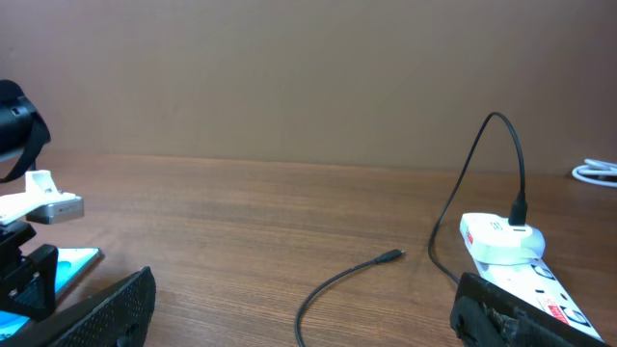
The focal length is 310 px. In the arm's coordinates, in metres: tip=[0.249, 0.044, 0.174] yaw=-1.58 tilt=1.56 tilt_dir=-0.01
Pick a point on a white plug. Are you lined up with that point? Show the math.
White plug: at (502, 244)
Where the gripper would land, going straight down: below the picture
Offset right in the picture ≈ 0.192 m
Offset up in the picture ≈ 0.183 m
Picture right, in the arm's axes = (cos(yaw), sin(yaw)) = (cos(-1.58), sin(-1.58)) = (-0.009, -1.000)
Picture up, in the arm's axes = (-sin(yaw), cos(yaw)) = (1.000, -0.009)
Move = offset right × picture right + offset up × picture up = 0.192 × (-0.009, -1.000) + 0.183 × (1.000, -0.009) = (0.181, -0.194) m
Goal = tip + move = (0.249, 0.044) + (0.181, -0.194) = (0.430, -0.150) m
Distance to move = √(0.181² + (-0.194)²) = 0.265 m
Lined up (within 0.02 m)? 0.265 ≥ 0.02, so no
